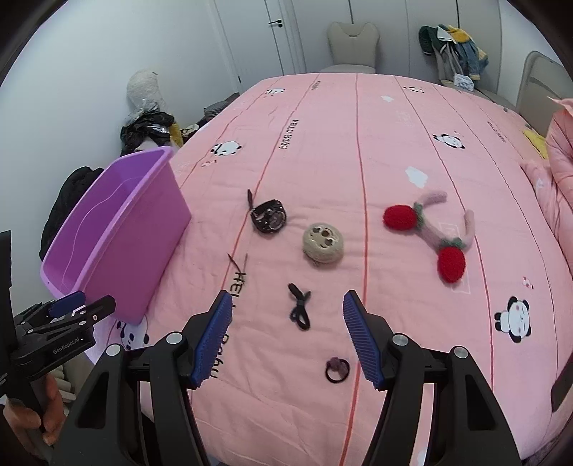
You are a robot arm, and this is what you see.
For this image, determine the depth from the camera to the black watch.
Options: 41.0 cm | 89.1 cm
41.0 cm

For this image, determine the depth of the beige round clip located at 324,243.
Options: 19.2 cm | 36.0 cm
36.0 cm

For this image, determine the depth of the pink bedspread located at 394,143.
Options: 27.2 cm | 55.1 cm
55.1 cm

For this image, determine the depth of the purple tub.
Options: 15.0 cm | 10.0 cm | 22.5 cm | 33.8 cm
33.8 cm

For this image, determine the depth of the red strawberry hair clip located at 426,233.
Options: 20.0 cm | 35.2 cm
35.2 cm

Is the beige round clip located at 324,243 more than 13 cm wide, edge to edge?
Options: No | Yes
No

